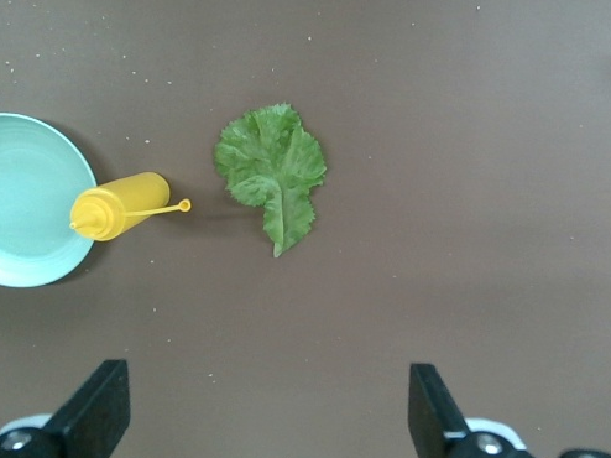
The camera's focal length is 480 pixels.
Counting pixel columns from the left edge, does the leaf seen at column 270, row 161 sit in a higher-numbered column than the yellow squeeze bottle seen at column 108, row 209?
yes
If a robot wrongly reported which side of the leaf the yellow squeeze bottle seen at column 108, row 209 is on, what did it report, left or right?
right
